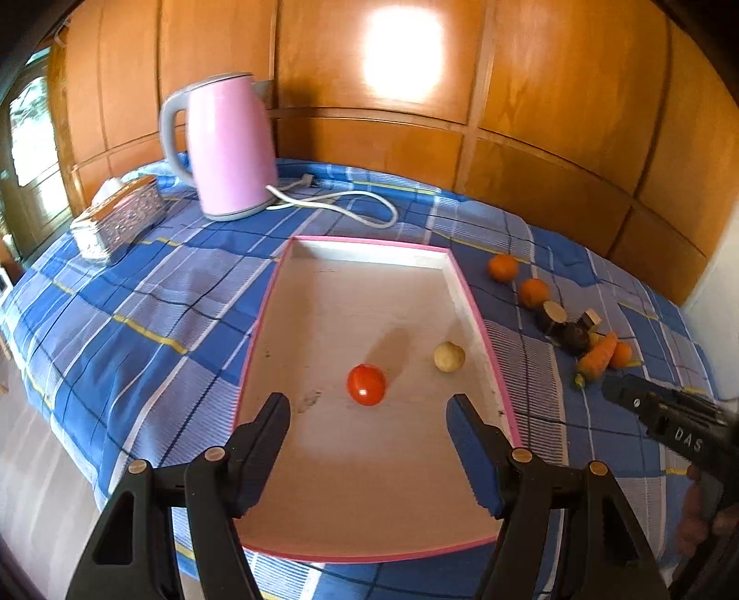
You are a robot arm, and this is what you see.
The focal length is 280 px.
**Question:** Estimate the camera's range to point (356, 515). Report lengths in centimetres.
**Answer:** Around 15.0 cm.

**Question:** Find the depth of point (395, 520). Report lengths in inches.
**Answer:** 5.9 in.

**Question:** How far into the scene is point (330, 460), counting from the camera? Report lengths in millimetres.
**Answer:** Close to 175 mm.

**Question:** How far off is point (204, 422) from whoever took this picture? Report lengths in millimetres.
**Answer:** About 186 mm from the camera.

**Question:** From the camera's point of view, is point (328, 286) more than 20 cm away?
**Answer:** yes

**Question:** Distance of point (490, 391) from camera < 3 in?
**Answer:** no

